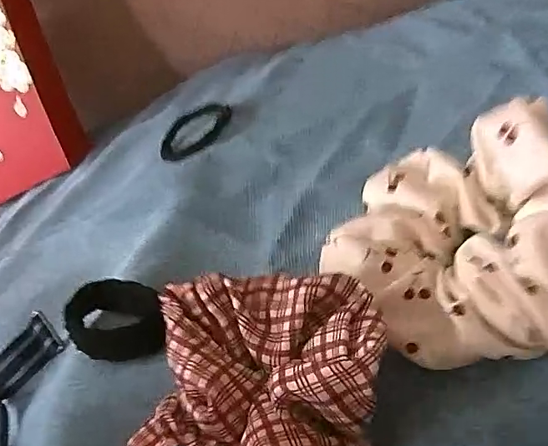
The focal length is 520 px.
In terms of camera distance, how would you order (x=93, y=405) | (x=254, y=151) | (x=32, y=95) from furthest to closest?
(x=32, y=95) > (x=254, y=151) > (x=93, y=405)

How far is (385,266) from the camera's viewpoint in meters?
0.150

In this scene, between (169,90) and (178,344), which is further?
(169,90)

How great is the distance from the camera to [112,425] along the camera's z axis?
178 mm

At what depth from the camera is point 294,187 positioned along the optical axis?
0.776 feet

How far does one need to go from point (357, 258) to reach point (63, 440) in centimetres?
13.6

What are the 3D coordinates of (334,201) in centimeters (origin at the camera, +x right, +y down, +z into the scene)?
(2.6, -0.9, 21.8)

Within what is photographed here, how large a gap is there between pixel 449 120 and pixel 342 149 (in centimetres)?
5.1

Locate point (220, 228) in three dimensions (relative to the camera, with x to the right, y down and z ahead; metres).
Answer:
(-0.024, 0.002, 0.237)

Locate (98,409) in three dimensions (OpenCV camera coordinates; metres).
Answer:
(-0.070, 0.070, 0.183)

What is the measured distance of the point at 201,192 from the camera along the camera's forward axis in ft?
0.852

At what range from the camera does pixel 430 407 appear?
0.450 feet

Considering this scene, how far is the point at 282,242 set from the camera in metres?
0.214

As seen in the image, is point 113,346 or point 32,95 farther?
point 32,95

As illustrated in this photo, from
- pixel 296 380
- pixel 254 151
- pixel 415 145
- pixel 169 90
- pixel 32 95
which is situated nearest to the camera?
pixel 296 380

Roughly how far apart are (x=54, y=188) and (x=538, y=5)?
0.370 metres

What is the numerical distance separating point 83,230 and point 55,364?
0.105m

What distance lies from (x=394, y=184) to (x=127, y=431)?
5.11 inches

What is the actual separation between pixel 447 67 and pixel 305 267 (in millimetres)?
142

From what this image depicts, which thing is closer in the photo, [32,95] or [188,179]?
[188,179]

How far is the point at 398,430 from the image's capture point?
137 millimetres

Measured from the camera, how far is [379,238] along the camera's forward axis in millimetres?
154

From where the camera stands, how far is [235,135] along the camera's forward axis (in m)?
0.289
